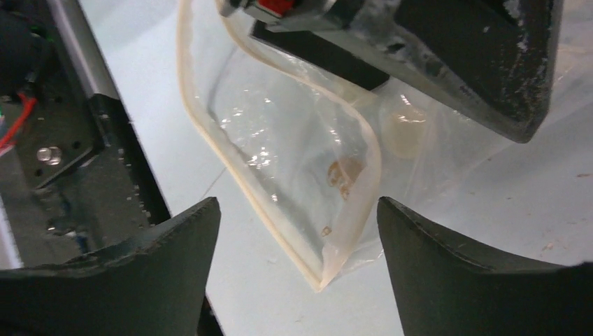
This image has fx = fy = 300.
- camera depth of point (449, 203): 16.1 cm.
- camera depth of point (40, 40): 22.7 cm.
- camera depth of point (424, 308): 9.6 cm.
- camera depth of point (108, 99): 22.4 cm.
- camera depth of point (345, 101): 17.9 cm.
- camera depth of point (466, 109): 8.0 cm.
